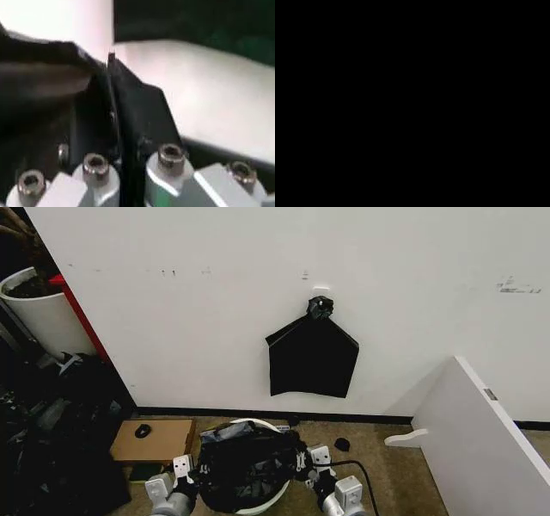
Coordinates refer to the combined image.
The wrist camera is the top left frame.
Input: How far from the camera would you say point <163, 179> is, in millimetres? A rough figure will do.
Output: 94 millimetres from the camera.
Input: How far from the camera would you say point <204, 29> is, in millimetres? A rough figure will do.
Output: 433 millimetres from the camera.
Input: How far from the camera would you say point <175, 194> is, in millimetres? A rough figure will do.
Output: 92 millimetres from the camera.
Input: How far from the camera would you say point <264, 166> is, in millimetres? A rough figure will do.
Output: 559 millimetres from the camera.
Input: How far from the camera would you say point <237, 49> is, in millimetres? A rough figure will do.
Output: 436 millimetres from the camera.
